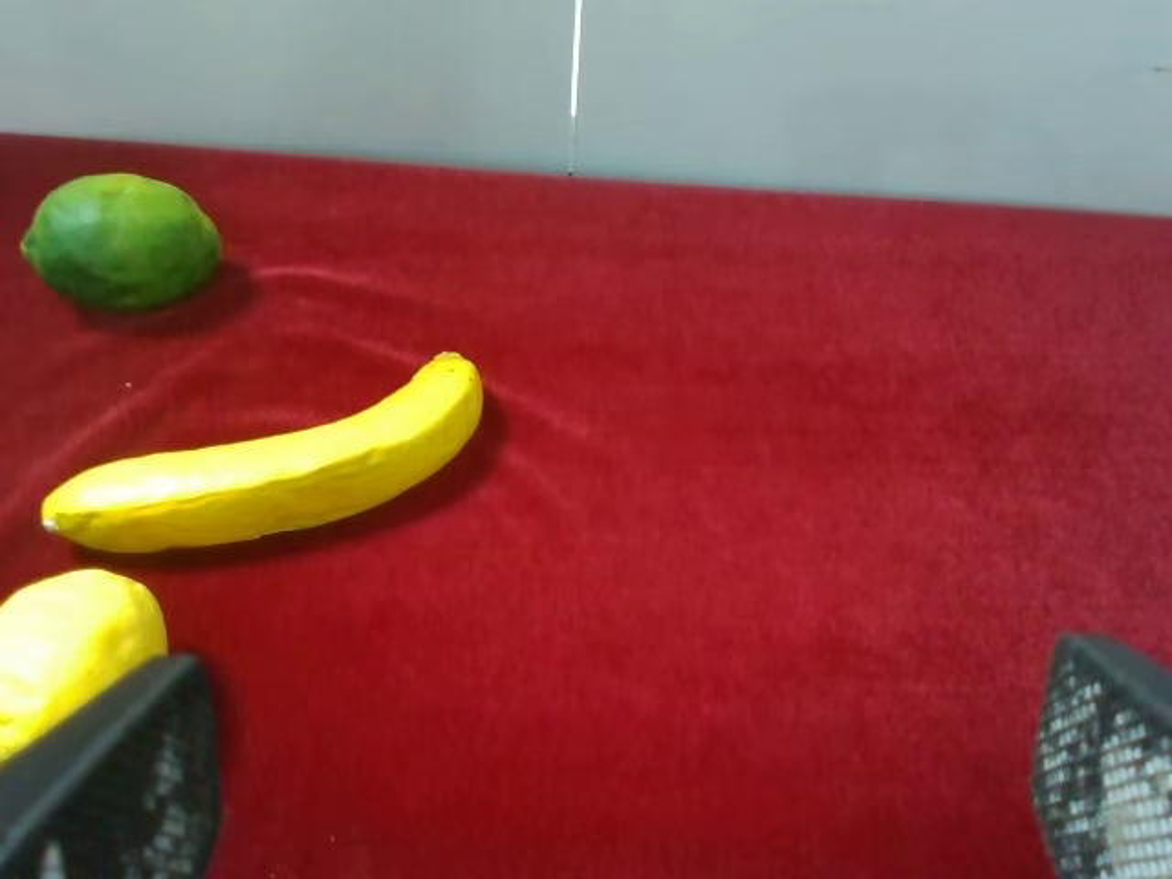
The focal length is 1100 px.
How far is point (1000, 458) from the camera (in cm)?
51.8
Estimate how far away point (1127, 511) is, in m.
0.498
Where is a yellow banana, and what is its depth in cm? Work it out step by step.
Location: (312, 477)
Endpoints: (73, 539), (481, 407)
Apparent size = sqrt((481 - 73)**2 + (539 - 407)**2) = 429 px
Real size ~ 17.4 cm
Distance from the camera = focal length * real size / apparent size = 1100 * 17.4 / 429 = 44.6 cm
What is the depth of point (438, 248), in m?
0.609
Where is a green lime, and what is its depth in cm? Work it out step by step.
Location: (112, 238)
Endpoints: (120, 174), (120, 308)
Apparent size = 308 - 174 = 134 px
Real size ~ 6.3 cm
Distance from the camera = focal length * real size / apparent size = 1100 * 6.3 / 134 = 51.7 cm
